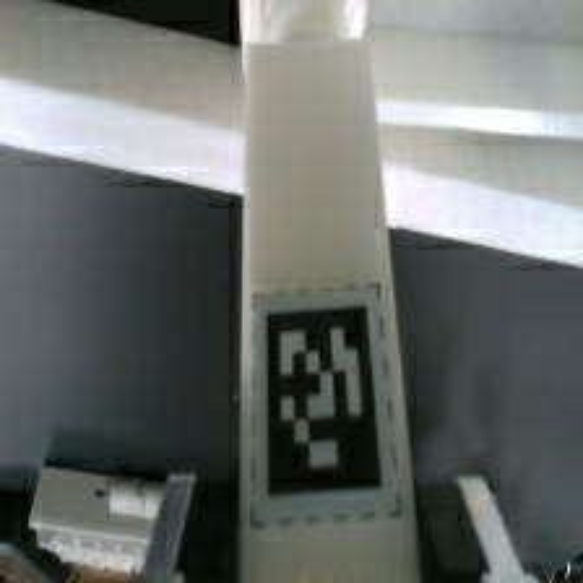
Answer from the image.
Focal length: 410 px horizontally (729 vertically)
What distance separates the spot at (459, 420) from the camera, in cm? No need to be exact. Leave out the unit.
32
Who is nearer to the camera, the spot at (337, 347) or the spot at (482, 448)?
spot at (337, 347)
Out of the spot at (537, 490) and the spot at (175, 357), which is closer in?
spot at (175, 357)
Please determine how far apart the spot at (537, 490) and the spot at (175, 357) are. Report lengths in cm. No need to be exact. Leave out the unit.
32
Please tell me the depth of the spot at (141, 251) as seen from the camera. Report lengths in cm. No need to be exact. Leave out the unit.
23
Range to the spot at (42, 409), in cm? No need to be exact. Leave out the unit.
31
